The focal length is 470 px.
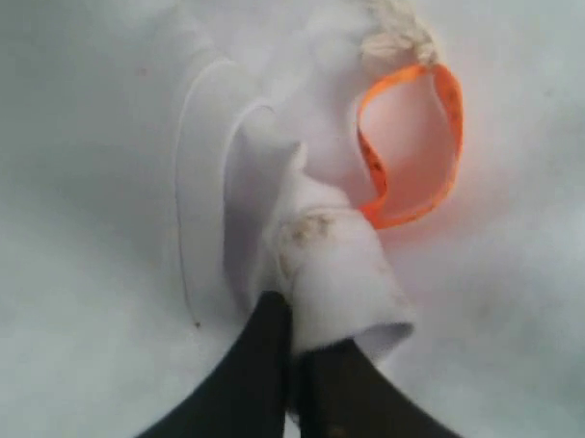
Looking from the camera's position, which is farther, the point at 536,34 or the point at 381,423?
the point at 536,34

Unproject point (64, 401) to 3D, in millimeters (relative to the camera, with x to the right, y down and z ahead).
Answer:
(-84, 68, 181)

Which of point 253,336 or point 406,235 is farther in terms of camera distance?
point 406,235

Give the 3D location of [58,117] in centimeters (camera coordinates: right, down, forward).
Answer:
(-8.8, -3.8, 17.8)

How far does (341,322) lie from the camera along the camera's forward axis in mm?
98

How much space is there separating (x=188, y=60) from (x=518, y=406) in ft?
0.454

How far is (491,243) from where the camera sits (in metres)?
0.121

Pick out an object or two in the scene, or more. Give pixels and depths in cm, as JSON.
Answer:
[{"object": "orange tag", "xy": [410, 146], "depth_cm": 12.9}]

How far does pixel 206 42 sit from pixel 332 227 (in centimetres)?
8.1

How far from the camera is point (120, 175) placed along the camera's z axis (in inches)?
6.71

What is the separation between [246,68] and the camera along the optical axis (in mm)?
149

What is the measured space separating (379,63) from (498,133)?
0.122 ft

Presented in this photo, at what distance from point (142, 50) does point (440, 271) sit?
12.3 cm

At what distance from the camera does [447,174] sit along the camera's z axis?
0.124 m

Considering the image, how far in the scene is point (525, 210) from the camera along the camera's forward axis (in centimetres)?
11.7

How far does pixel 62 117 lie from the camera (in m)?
0.178

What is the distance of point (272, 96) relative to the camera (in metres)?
0.146

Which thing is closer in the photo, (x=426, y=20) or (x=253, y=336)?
(x=253, y=336)
